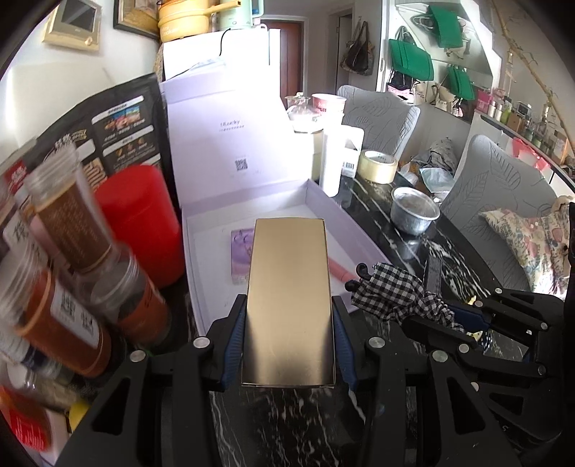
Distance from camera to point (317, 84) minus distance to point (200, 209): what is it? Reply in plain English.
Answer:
About 235.5 centimeters.
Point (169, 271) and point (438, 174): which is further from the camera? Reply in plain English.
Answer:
point (438, 174)
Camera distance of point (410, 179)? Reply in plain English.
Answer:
Roughly 163.8 centimeters.
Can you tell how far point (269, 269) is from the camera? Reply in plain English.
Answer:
Point (269, 269) sits about 12.1 centimeters away.
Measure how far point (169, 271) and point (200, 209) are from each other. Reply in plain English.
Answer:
I'd say 11.3 centimeters.
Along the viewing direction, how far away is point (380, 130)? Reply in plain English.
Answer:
Depth: 63.3 centimeters.
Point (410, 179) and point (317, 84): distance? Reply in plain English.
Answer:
Around 219.8 centimeters, point to point.
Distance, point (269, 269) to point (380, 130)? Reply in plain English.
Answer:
Best guess: 72.8 centimeters.
